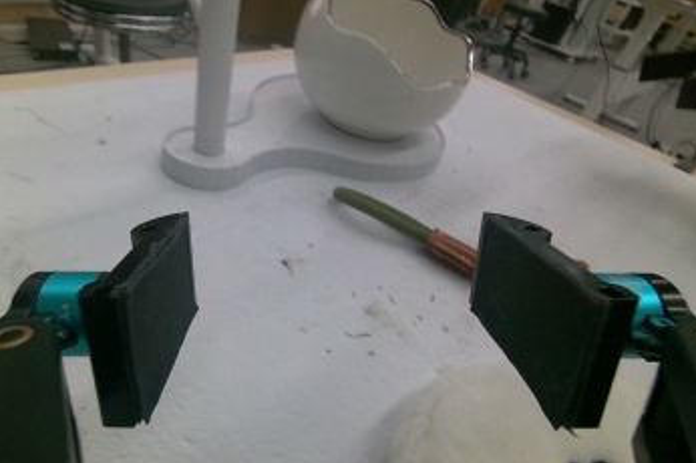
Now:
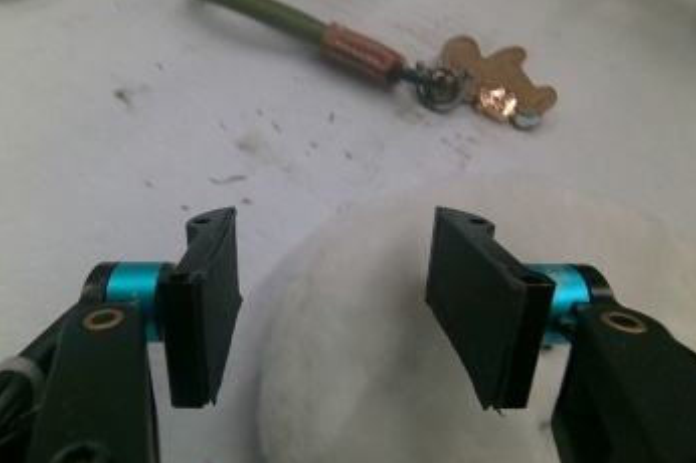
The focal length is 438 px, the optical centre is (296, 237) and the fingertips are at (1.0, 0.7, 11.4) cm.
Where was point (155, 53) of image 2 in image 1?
[308, 235]
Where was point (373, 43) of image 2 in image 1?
[466, 247]
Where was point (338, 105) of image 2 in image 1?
[438, 289]
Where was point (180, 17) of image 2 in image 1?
[323, 211]
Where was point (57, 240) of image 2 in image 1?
[243, 360]
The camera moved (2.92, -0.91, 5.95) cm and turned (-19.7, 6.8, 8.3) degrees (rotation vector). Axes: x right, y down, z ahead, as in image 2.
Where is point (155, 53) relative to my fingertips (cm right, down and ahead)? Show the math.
Same point in image 1: (308, 235)
Lens distortion: small
With the camera's turn undone = (308, 235) rotated by (19.7, -6.8, -8.3) degrees = (243, 80)
Disparity in x = 243 - 155 = 88 px
Pixels from centre = 243 - 296 = -53 px
Depth = (focal length * move right - pixels from centre * move ahead) / disparity = (438 * 2.92 - (-53) * 5.95) / 88 = (1278.96 - (-315.35)) / 88 = 1594.31 / 88 = 18.1 cm
Right of the camera = (x - centre x) * depth / focal length = (155 - 296) * 18.1 / 438 = -5.8 cm
Down from the camera = (y - centre y) * depth / focal length = (53 - 237) * 18.1 / 438 = -7.6 cm
From the fingertips = (right, down, depth) - fingertips = (-5.8, -7.6, 18.1) - (1.0, 0.7, 11.4) = (-6.8, -8.3, 6.7) cm
Between the fingers? no
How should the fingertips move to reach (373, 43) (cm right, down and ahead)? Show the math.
Same point in image 1: (466, 247)
Lens distortion: small
With the camera's turn undone = (466, 247) rotated by (19.7, -6.8, -8.3) degrees = (405, 72)
Disparity in x = 405 - 373 = 32 px
Pixels from centre = 405 - 296 = 109 px
Depth = (focal length * move right - pixels from centre * move ahead) / disparity = (438 * 2.92 - 109 * 5.95) / 32 = (1278.96 - 648.55) / 32 = 630.41 / 32 = 19.7 cm
Right of the camera = (x - centre x) * depth / focal length = (373 - 296) * 19.7 / 438 = 3.5 cm
Down from the camera = (y - centre y) * depth / focal length = (43 - 237) * 19.7 / 438 = -8.7 cm
From the fingertips = (right, down, depth) - fingertips = (3.5, -8.7, 19.7) - (1.0, 0.7, 11.4) = (2.5, -9.4, 8.3) cm
Between the fingers? no
